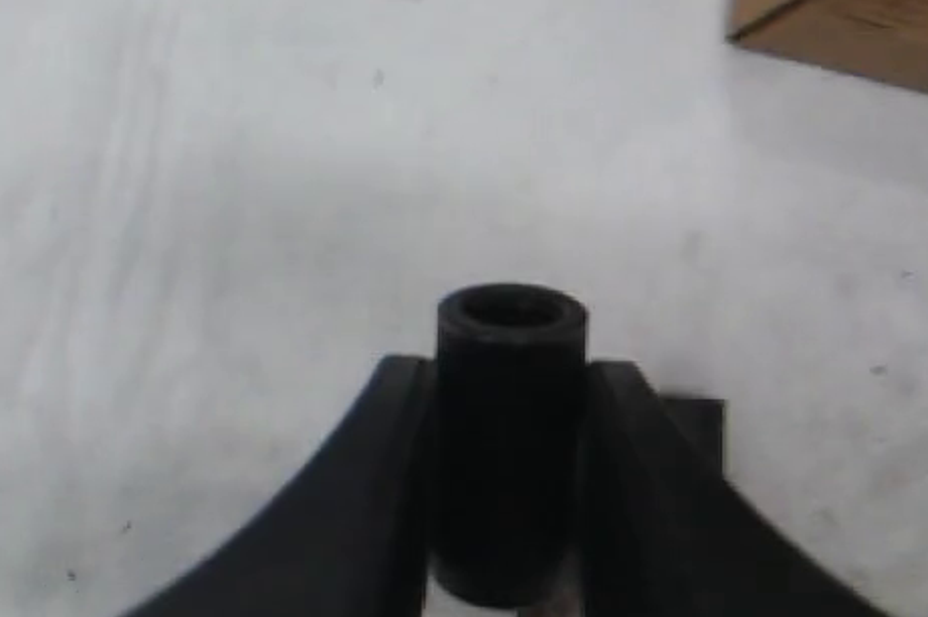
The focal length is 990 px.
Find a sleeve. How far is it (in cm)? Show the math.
Position in the image: (511, 337)
Opposite edges: (498, 608), (514, 286)
Apparent span = √((514 − 498)² + (608 − 286)²) = 322 px
Real span ≈ 3.5 cm
Depth = focal length × real span / apparent span = 990 × 3.5 / 322 = 10.8 cm
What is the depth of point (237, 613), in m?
0.07
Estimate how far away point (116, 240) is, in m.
0.22
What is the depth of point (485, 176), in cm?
25.2
